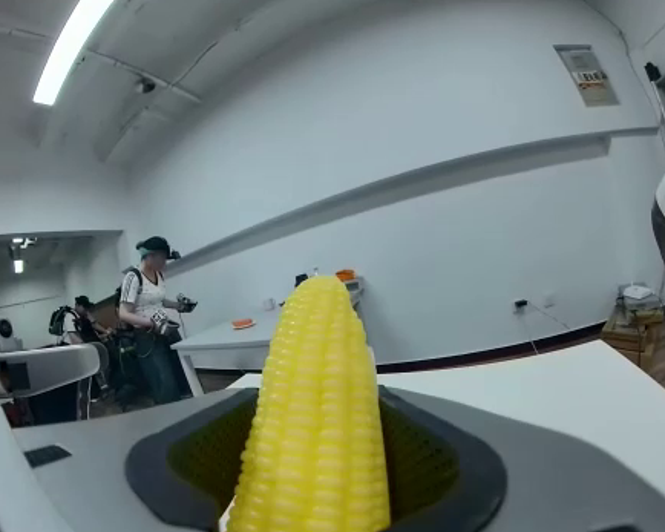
The actual distance between pixel column 97, row 243 and pixel column 354, row 68 is close to 508 cm.
The actual distance between pixel column 216, row 296 and pixel column 169, row 379 is close to 120 cm.
The actual distance between pixel column 212, row 241 and pixel column 207, row 269 is close to 36 cm.
By my estimate, pixel column 354, row 68 is 152 cm from the camera.
Seen from the camera, pixel column 212, row 241 lies at a depth of 215 cm.
Looking through the camera, pixel column 97, row 243 is about 318 cm away.
Pixel column 406, row 322 is at a depth of 173 cm.
